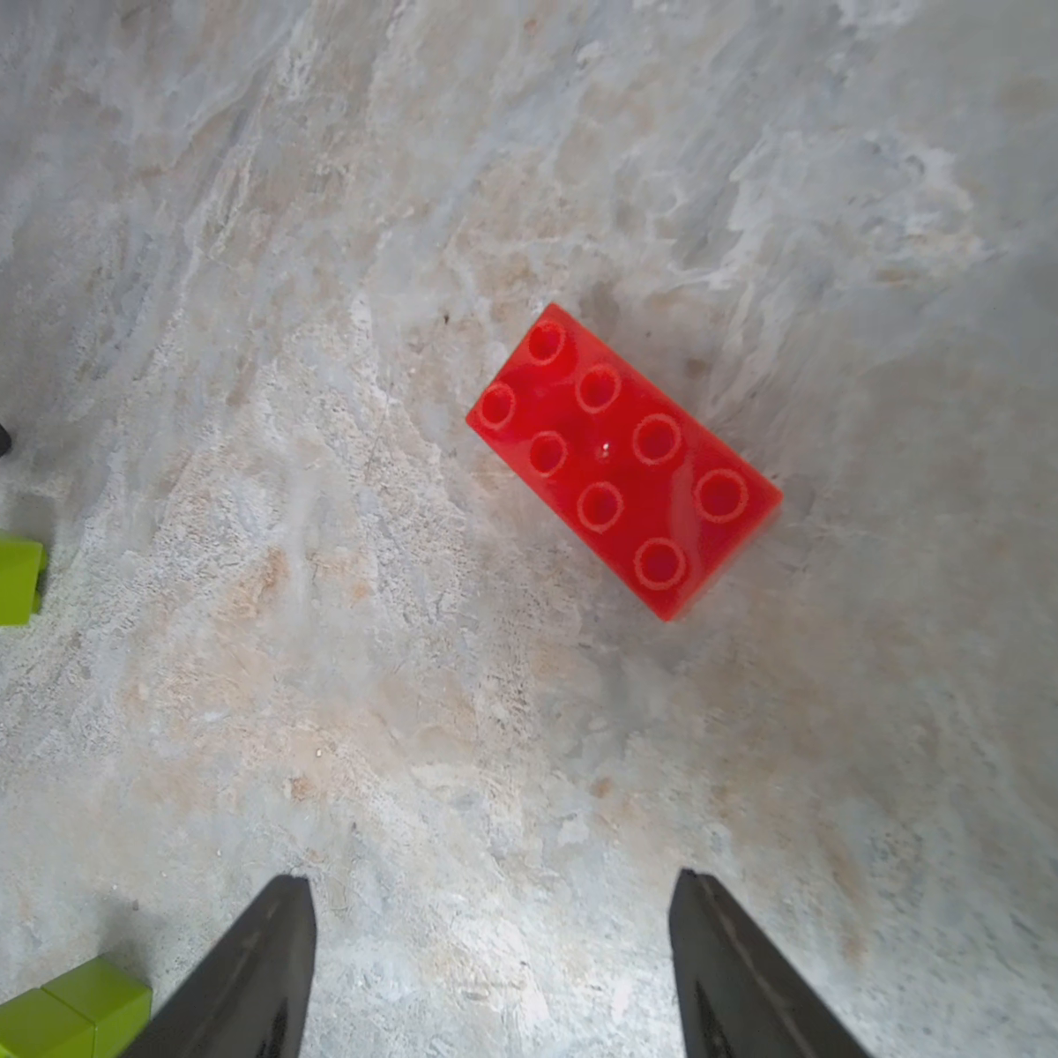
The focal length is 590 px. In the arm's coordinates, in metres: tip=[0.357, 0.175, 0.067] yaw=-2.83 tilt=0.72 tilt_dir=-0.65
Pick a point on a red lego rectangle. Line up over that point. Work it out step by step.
Red lego rectangle: at (640, 479)
Where the gripper would land: (588, 811)
Gap right in the picture ~ 0.018 m
Gap up in the picture ~ 0.069 m
Picture right, in the arm's axes = (cos(yaw), sin(yaw)) = (cos(-2.83), sin(-2.83)) = (-0.952, -0.307)
Picture up, in the arm's axes = (-sin(yaw), cos(yaw)) = (0.307, -0.952)
Move = gap right * picture right + gap up * picture up = 0.018 * (-0.952, -0.307) + 0.069 * (0.307, -0.952) = (0.004, -0.071) m
Target = tip + move = (0.357, 0.175) + (0.004, -0.071) = (0.361, 0.104) m
Distance to move = sqrt(0.004**2 + (-0.071)**2) = 0.071 m
Already lined up (within 0.02 m)? 0.071 >= 0.02, so no
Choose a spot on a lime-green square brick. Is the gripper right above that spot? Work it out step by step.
Lime-green square brick: at (17, 556)
Where the gripper would land: (588, 811)
Gap right in the picture ~ -0.224 m
Gap up in the picture ~ 0.065 m
Picture right, in the arm's axes = (cos(yaw), sin(yaw)) = (cos(-2.83), sin(-2.83)) = (-0.952, -0.307)
Picture up, in the arm's axes = (-sin(yaw), cos(yaw)) = (0.307, -0.952)
Move = gap right * picture right + gap up * picture up = -0.224 * (-0.952, -0.307) + 0.065 * (0.307, -0.952) = (0.233, 0.007) m
Target = tip + move = (0.357, 0.175) + (0.233, 0.007) = (0.590, 0.182) m
Distance to move = sqrt(0.233**2 + 0.007**2) = 0.233 m
Lined up (within 0.02 m)? 0.233 >= 0.02, so no
